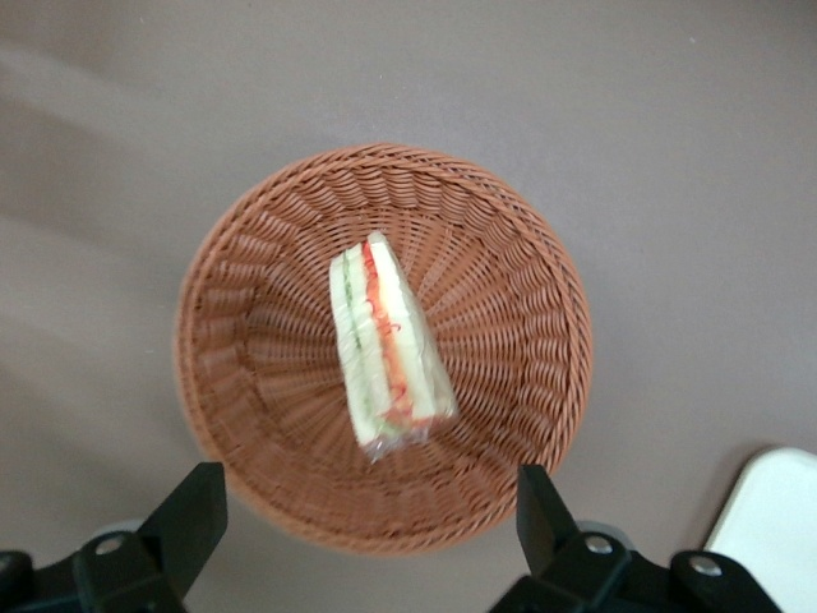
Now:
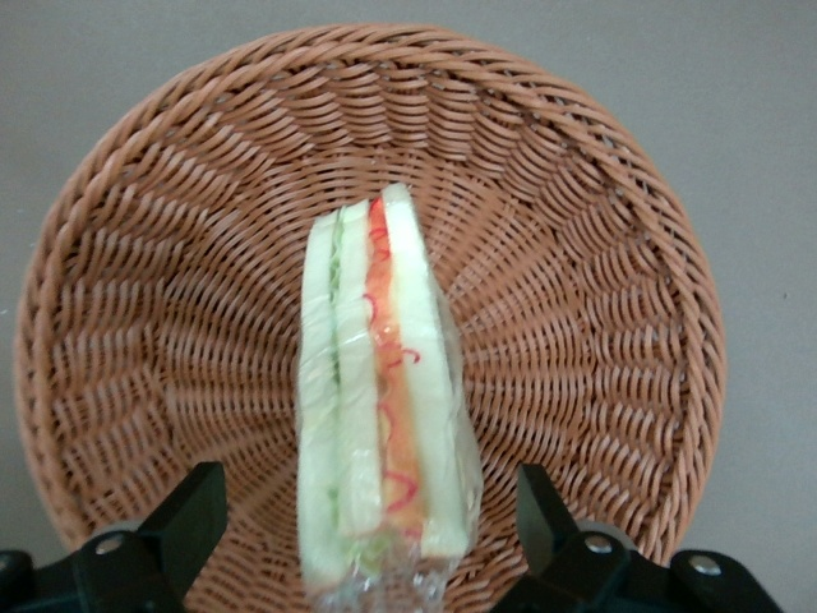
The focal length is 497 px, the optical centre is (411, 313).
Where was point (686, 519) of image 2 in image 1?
[582, 400]
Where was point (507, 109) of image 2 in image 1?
[429, 179]
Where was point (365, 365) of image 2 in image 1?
[372, 336]
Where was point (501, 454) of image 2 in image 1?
[472, 385]
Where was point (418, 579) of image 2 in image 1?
[413, 430]
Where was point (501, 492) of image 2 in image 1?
[478, 410]
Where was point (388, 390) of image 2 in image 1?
[386, 346]
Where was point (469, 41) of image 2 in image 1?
[403, 147]
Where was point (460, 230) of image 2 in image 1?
[419, 250]
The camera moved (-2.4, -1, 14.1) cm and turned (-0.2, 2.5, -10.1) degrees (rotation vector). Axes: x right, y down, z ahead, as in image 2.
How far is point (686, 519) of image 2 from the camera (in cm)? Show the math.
Same point in image 1: (582, 400)
Lens distortion: small
Without the rotation = (582, 400) rotated by (0.2, -2.5, 10.1) degrees = (541, 423)
Shift in x = 541 - 686 = -145 px
Pixels from centre = 541 - 411 = 130 px
Depth = (focal length · move right - pixels from centre · move ahead) / shift = (497 · (-2.4) - 130 · 14.1) / (-145) = (-1192.8 - 1833) / (-145) = -3025.8 / (-145) = 20.9 cm
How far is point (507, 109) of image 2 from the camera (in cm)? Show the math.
Same point in image 1: (429, 179)
Lens distortion: small
Without the rotation = (429, 179) rotated by (0.2, -2.5, 10.1) degrees = (431, 181)
Shift in x = 431 - 507 = -76 px
Pixels from centre = 431 - 411 = 20 px
Depth = (focal length · move right - pixels from centre · move ahead) / shift = (497 · (-2.4) - 20 · 14.1) / (-76) = (-1192.8 - 282) / (-76) = -1474.8 / (-76) = 19.4 cm
